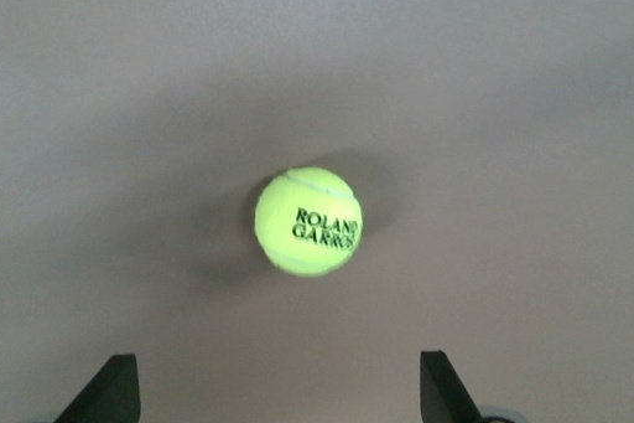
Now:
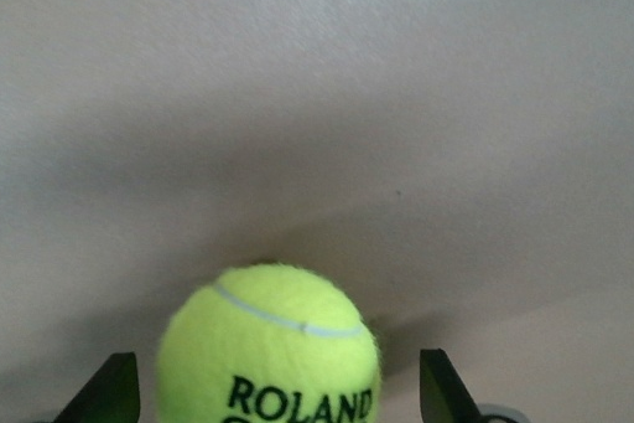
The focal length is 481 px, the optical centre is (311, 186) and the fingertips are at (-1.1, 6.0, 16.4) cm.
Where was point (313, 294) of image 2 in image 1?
[331, 178]
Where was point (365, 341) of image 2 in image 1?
[354, 202]
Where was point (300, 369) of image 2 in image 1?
[326, 207]
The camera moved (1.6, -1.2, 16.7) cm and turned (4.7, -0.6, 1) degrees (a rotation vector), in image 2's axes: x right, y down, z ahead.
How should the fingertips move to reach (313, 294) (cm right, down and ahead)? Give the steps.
Match in image 1: (331, 178)
Lens distortion: small
Without the rotation = (331, 178) rotated by (-4.7, 0.6, -1) degrees = (336, 217)
Parallax in y = 217 − 294 = -77 px
Pixels from centre = 217 − 186 = 31 px
Depth = (focal length × move down − pixels from centre × move ahead) ÷ parallax = (481 × (-1.2) − 31 × 16.7) ÷ (-77) = (-577.2 − 517.7) ÷ (-77) = -1094.9 ÷ (-77) = 14.2 cm
Right of the camera = (x − centre x) × depth ÷ focal length = (313 − 311) × 14.2 ÷ 481 = 0.1 cm
Down from the camera = (y − centre y) × depth ÷ focal length = (294 − 186) × 14.2 ÷ 481 = 3.2 cm
Offset = (right, down, depth) − fingertips = (0.1, 3.2, 14.2) − (-1.1, 6.0, 16.4) = (1.2, -2.8, -2.2) cm
Is that point where the fingertips would close? no
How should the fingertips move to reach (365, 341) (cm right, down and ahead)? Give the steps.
Match in image 1: (354, 202)
Lens distortion: small
Without the rotation = (354, 202) rotated by (-4.7, 0.6, -1) degrees = (360, 241)
Parallax in y = 241 − 341 = -100 px
Pixels from centre = 241 − 186 = 55 px
Depth = (focal length × move down − pixels from centre × move ahead) ÷ parallax = (481 × (-1.2) − 55 × 16.7) ÷ (-100) = (-577.2 − 918.5) ÷ (-100) = -1495.7 ÷ (-100) = 15.0 cm
Right of the camera = (x − centre x) × depth ÷ focal length = (365 − 311) × 15.0 ÷ 481 = 1.7 cm
Down from the camera = (y − centre y) × depth ÷ focal length = (341 − 186) × 15.0 ÷ 481 = 4.8 cm
Offset = (right, down, depth) − fingertips = (1.7, 4.8, 15.0) − (-1.1, 6.0, 16.4) = (2.8, -1.2, -1.4) cm
Is that point where the fingertips would close? maybe
